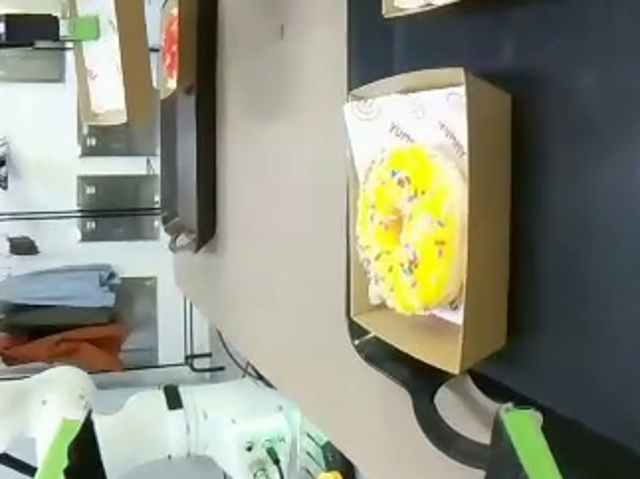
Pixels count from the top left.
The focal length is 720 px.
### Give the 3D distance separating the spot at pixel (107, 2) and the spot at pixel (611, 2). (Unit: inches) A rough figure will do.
I get 18 inches.

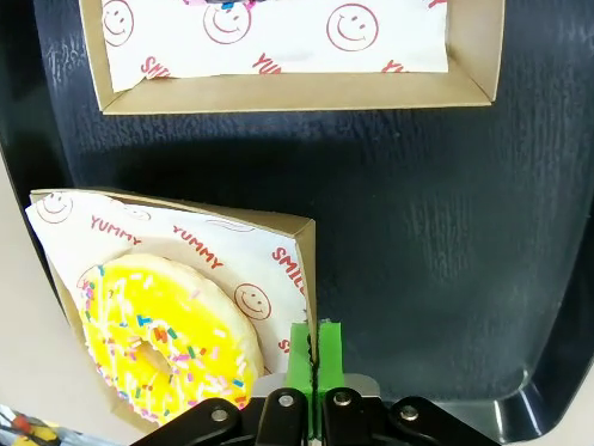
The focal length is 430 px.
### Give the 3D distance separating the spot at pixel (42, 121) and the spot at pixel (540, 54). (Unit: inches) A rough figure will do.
I get 9 inches.

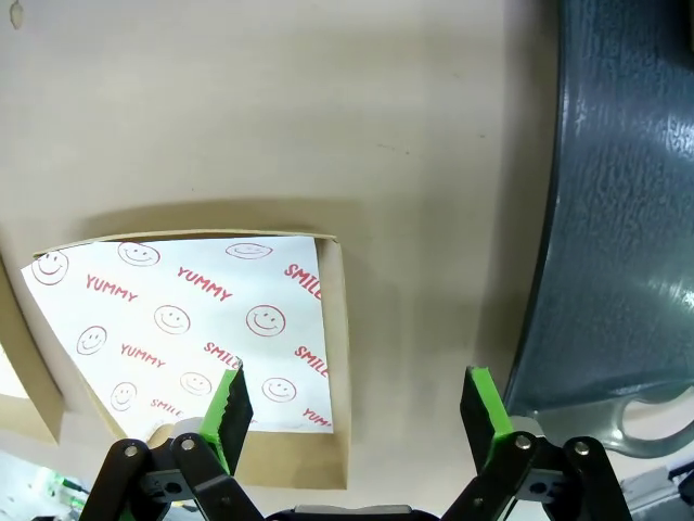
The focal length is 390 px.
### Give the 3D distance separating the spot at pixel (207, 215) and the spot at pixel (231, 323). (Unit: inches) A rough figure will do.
I get 2 inches.

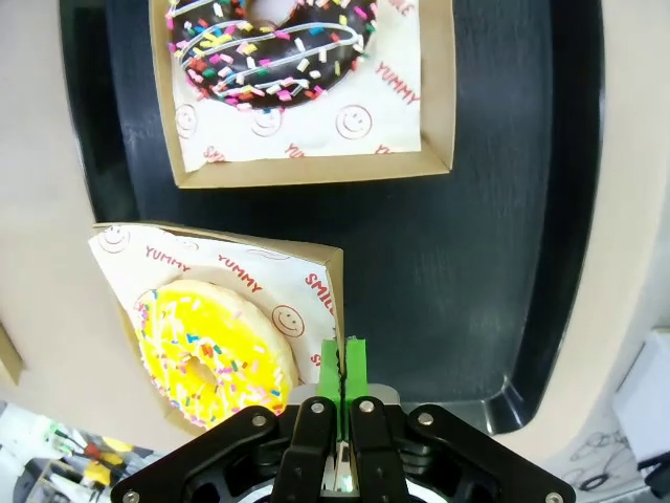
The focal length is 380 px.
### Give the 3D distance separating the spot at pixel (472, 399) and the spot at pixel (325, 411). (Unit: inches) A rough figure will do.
I get 8 inches.

